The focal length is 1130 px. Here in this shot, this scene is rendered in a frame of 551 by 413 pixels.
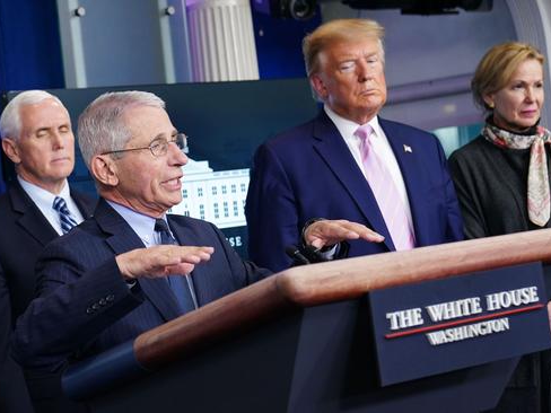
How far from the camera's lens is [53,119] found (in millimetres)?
3309

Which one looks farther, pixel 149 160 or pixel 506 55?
pixel 506 55

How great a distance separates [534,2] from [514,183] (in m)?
4.76

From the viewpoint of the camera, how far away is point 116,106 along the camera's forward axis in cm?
204

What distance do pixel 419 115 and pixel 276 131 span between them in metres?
3.96

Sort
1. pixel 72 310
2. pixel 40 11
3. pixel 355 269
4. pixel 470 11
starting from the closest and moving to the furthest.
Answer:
pixel 355 269, pixel 72 310, pixel 40 11, pixel 470 11

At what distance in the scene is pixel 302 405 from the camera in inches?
52.0

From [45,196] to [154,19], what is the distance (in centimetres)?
285

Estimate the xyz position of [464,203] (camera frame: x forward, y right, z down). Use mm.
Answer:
(3178, 533, -8)

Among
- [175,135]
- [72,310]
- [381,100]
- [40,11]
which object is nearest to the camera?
[72,310]

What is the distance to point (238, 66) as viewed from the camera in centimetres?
554

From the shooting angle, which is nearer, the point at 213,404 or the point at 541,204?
the point at 213,404

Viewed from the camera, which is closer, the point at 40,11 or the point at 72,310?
the point at 72,310

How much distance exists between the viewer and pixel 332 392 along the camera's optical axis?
135 cm

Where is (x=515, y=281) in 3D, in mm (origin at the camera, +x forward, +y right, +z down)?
(1431, 304, 95)

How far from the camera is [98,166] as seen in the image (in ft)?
6.66

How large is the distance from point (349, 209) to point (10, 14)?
2.98m

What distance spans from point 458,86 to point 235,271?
6517 mm

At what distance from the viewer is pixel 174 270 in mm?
1520

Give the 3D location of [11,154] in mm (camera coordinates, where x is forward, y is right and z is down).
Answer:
(3307, -771, -154)

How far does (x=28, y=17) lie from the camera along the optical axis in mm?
5206

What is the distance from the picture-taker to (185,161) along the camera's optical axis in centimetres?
201

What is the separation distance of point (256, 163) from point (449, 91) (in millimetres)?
5882
